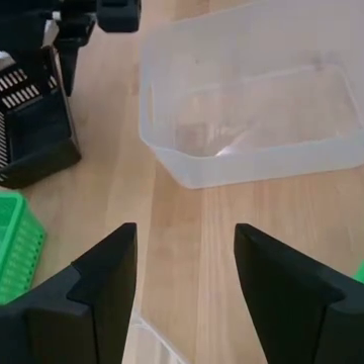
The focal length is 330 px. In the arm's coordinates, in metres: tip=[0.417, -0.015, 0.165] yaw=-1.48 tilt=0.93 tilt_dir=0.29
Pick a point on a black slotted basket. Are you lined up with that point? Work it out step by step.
Black slotted basket: at (19, 126)
Where the gripper would land if lowered straight down: (229, 324)
Offset right in the picture ≈ -0.239 m
Offset up in the picture ≈ 0.244 m
Picture right, in the arm's axes = (cos(yaw), sin(yaw)) = (cos(-1.48), sin(-1.48)) = (0.091, -0.996)
Picture up, in the arm's axes = (-sin(yaw), cos(yaw)) = (0.996, 0.091)
Move = offset right * picture right + offset up * picture up = -0.239 * (0.091, -0.996) + 0.244 * (0.996, 0.091) = (0.221, 0.260) m
Target = tip + move = (0.417, -0.015) + (0.221, 0.260) = (0.638, 0.245) m
Distance to move = sqrt(0.221^2 + 0.260^2) = 0.341 m
Lined up (within 0.02 m)? 0.341 >= 0.02, so no
